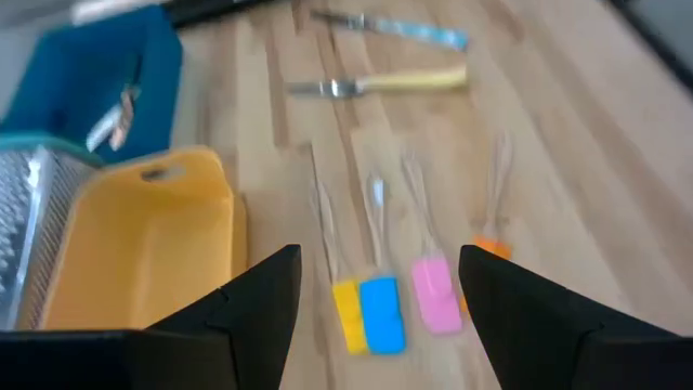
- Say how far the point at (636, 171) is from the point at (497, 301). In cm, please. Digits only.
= 31.2
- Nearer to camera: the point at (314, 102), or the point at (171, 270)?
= point at (171, 270)
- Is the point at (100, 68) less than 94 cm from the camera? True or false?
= True.
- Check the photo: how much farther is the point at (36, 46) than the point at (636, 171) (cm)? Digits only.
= 17.4
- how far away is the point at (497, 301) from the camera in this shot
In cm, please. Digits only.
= 8.4
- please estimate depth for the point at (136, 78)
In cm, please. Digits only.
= 50.0
